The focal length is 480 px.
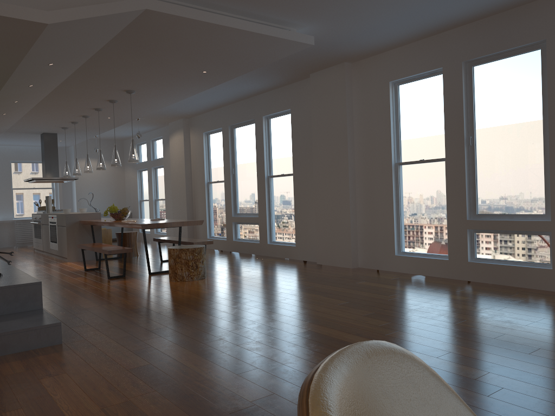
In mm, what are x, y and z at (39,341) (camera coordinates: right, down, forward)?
(-1629, 914, 3287)

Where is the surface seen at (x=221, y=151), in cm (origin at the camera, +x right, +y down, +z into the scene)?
(-108, -110, 930)

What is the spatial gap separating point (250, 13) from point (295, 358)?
3.19 meters

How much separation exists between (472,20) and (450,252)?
2444mm

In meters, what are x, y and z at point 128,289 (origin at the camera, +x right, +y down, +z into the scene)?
(-1.68, 0.92, 5.41)

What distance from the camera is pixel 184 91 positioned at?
22.4ft

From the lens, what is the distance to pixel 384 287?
16.2 ft

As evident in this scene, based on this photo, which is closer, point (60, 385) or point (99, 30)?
point (60, 385)

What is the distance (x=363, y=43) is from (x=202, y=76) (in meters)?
2.00

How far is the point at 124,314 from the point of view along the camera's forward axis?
4197mm

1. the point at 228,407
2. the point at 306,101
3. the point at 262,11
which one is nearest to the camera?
the point at 228,407

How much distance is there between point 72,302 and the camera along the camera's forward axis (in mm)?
4805

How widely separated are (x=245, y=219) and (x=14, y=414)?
6.37 metres

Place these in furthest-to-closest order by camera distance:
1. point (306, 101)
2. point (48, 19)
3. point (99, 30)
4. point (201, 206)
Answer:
point (201, 206) → point (306, 101) → point (99, 30) → point (48, 19)

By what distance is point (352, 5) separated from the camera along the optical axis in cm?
442

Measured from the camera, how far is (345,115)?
6303 millimetres

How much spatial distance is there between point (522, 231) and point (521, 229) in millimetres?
54

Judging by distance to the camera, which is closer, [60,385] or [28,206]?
[60,385]

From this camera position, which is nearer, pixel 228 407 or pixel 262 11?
pixel 228 407

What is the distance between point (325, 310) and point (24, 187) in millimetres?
10895

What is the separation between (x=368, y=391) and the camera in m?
0.67

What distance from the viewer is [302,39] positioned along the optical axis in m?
4.85

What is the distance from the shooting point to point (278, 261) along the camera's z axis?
7.33 m
